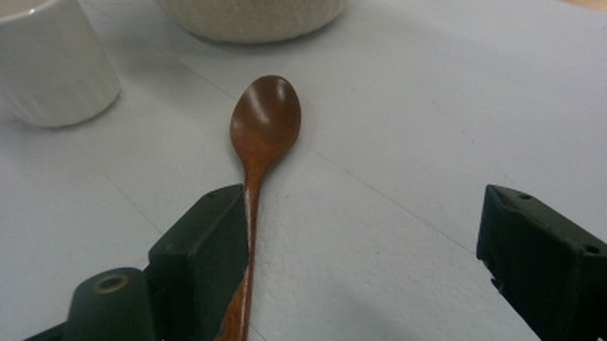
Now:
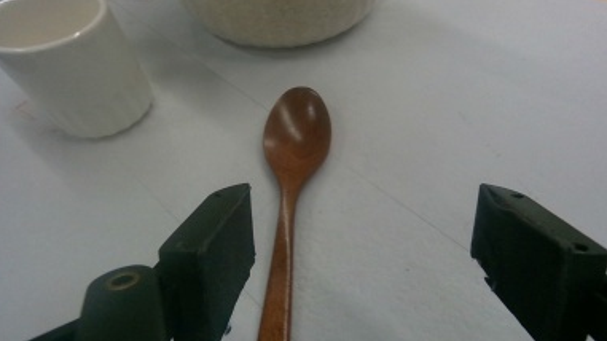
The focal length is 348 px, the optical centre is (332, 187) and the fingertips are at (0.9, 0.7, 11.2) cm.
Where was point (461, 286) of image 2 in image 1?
[435, 268]
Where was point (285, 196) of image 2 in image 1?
[250, 179]
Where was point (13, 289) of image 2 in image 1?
out of view
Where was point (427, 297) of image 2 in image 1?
[399, 280]
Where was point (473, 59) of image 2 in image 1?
[448, 54]
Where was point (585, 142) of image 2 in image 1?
[562, 130]
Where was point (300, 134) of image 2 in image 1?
[269, 121]
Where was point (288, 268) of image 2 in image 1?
[249, 252]
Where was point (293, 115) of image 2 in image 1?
[263, 102]
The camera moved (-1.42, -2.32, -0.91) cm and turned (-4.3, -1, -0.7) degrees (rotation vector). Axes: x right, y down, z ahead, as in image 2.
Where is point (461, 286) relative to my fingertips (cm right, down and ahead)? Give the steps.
Same point in image 1: (435, 268)
Lens distortion: small
With the camera's turn undone = (435, 268) rotated by (4.3, 1, 0.7) degrees = (439, 243)
Shift in y = 243 - 286 = -43 px
Pixels from centre = 243 - 187 = 56 px
Depth = (focal length * move down - pixels from centre * move ahead) / shift = (348 * (-2.32) - 56 * (-0.91)) / (-43) = (-807.36 - (-50.96)) / (-43) = -756.4 / (-43) = 17.6 cm
Right of the camera = (x - centre x) * depth / focal length = (461 - 332) * 17.6 / 348 = 6.5 cm
Down from the camera = (y - centre y) * depth / focal length = (286 - 187) * 17.6 / 348 = 5.0 cm
From the fingertips = (right, down, depth) - fingertips = (6.5, 5.0, 17.6) - (0.9, 0.7, 11.2) = (5.6, 4.3, 6.4) cm
Between the fingers? no
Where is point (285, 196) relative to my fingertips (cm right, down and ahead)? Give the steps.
Same point in image 1: (250, 179)
Lens distortion: small
With the camera's turn undone = (250, 179) rotated by (4.3, 1, 0.7) degrees = (256, 152)
Shift in y = 152 - 196 = -44 px
Pixels from centre = 152 - 187 = -35 px
Depth = (focal length * move down - pixels from centre * move ahead) / shift = (348 * (-2.32) - (-35) * (-0.91)) / (-44) = (-807.36 - 31.85) / (-44) = -839.21 / (-44) = 19.1 cm
Right of the camera = (x - centre x) * depth / focal length = (285 - 332) * 19.1 / 348 = -2.6 cm
Down from the camera = (y - centre y) * depth / focal length = (196 - 187) * 19.1 / 348 = 0.5 cm
From the fingertips = (right, down, depth) - fingertips = (-2.6, 0.5, 19.1) - (0.9, 0.7, 11.2) = (-3.5, -0.2, 7.9) cm
Between the fingers? no
